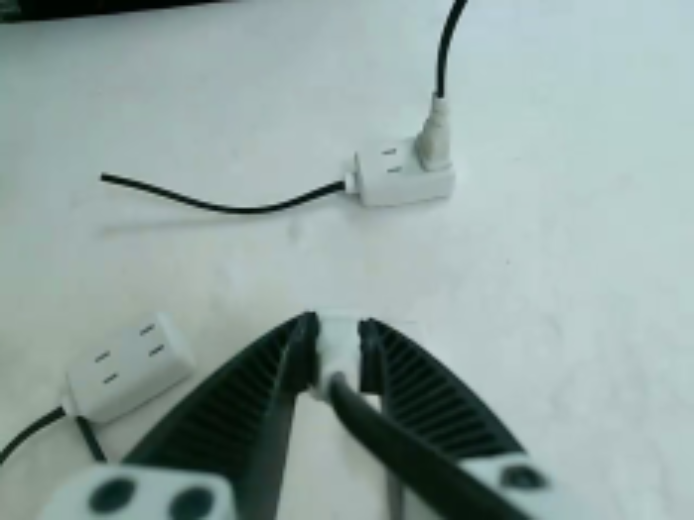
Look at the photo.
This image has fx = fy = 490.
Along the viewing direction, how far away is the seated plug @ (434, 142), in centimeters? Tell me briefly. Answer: Maybe 23.0 cm.
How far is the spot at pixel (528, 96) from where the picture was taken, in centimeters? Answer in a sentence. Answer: Its depth is about 27.9 cm.
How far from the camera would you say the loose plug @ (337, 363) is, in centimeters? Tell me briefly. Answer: About 11.8 cm.
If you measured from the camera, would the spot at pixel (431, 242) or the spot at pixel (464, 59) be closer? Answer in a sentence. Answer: The spot at pixel (431, 242) sits closer.
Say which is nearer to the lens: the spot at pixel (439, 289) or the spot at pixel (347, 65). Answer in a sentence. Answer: That's the spot at pixel (439, 289).
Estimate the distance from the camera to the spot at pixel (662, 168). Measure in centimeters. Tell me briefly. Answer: Roughly 24.8 cm.
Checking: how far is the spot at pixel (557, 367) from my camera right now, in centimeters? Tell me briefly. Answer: Around 21.4 cm.
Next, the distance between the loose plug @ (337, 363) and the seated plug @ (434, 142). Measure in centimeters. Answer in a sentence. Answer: That's roughly 14.4 cm.
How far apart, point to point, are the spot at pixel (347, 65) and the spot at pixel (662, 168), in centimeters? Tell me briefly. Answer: About 18.4 cm apart.
